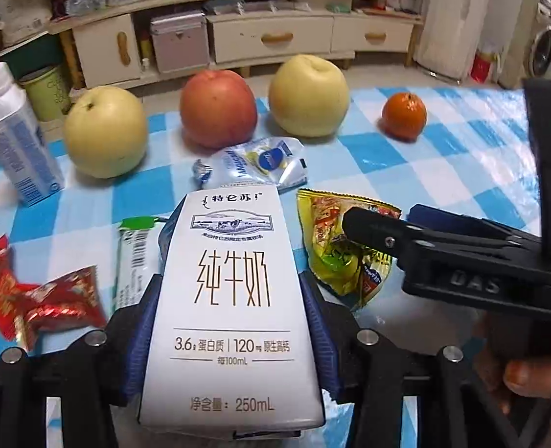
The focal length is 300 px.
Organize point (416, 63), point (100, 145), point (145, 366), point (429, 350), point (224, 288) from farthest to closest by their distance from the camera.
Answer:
point (416, 63) > point (100, 145) > point (429, 350) > point (224, 288) > point (145, 366)

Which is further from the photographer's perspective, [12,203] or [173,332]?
[12,203]

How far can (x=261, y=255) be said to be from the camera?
4.84 inches

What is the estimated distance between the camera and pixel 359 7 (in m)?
1.167

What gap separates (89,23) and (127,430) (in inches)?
48.57

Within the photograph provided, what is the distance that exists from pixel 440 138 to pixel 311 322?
319mm

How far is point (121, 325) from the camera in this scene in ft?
0.259

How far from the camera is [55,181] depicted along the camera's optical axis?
0.733 feet

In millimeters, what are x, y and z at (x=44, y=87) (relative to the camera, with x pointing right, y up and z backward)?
(-980, 584, -909)

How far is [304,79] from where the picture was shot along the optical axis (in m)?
0.243

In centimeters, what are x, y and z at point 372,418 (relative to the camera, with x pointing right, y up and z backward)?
(2.2, -4.2, -5.2)

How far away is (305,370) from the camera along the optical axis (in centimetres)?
8.4

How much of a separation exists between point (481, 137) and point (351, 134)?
209mm

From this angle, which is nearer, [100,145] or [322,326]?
[322,326]

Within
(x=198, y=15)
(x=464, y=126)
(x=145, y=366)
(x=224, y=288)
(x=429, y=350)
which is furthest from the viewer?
(x=198, y=15)

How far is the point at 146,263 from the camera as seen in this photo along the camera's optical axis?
6.49 inches

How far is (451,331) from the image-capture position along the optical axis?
0.180m

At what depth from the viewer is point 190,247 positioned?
12.3cm

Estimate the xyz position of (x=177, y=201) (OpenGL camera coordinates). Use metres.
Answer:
(-0.079, 0.018, -0.233)

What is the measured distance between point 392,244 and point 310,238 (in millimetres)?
79

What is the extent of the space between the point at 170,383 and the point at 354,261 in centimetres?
13.6

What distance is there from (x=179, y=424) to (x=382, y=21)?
1649mm

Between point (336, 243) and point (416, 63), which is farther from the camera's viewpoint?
point (416, 63)
